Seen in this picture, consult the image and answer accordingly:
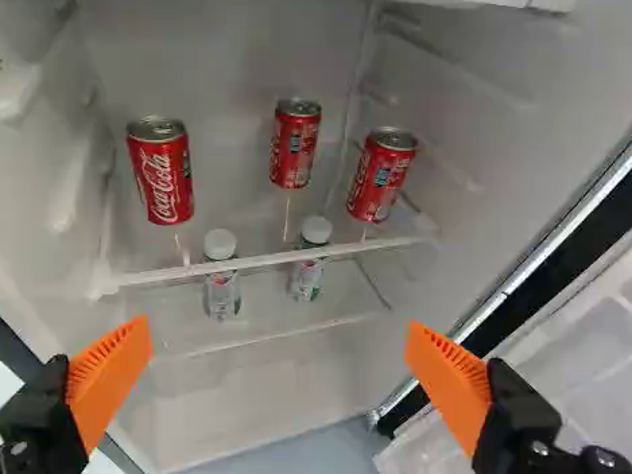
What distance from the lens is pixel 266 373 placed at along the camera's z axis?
62.6 centimetres

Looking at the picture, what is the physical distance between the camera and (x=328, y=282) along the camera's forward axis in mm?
581

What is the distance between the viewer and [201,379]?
0.581m

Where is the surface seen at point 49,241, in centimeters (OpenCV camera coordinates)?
(-18.1, 0.3, 20.0)

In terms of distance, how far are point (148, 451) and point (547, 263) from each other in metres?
0.548

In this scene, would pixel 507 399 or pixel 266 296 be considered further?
pixel 266 296

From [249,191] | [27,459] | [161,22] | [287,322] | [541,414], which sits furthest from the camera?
[249,191]

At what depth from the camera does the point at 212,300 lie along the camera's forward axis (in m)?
0.434

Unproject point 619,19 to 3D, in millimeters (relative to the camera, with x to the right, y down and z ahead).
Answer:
(212, -152, 248)

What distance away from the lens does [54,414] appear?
0.093 m

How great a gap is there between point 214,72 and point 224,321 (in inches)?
14.15

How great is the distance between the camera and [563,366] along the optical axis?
274 millimetres

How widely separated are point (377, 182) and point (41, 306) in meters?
0.325

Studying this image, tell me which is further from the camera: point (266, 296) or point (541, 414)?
point (266, 296)

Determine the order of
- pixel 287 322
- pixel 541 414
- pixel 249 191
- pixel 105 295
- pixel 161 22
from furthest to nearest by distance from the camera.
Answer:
pixel 249 191, pixel 287 322, pixel 161 22, pixel 105 295, pixel 541 414

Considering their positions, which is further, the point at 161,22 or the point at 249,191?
the point at 249,191

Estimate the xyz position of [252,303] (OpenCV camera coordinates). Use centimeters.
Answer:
(-10.6, 11.2, 52.0)

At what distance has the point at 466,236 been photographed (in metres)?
0.391

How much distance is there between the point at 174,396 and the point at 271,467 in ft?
0.705

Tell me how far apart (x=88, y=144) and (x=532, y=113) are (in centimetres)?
42.1

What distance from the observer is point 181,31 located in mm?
403

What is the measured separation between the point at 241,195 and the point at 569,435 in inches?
20.71

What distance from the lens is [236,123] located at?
19.81 inches
